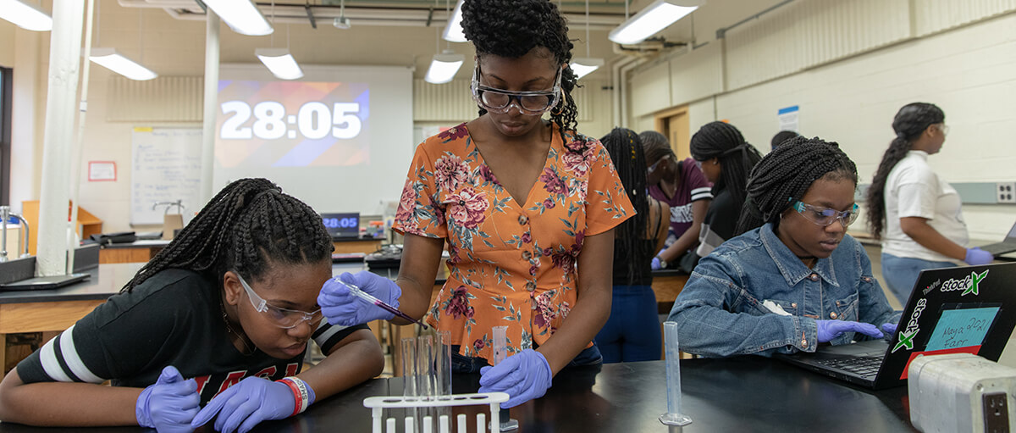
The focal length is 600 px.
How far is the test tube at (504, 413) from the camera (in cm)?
82.2
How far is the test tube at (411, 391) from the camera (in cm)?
76.6
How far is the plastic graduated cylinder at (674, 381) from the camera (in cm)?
82.2
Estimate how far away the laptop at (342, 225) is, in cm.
498.8
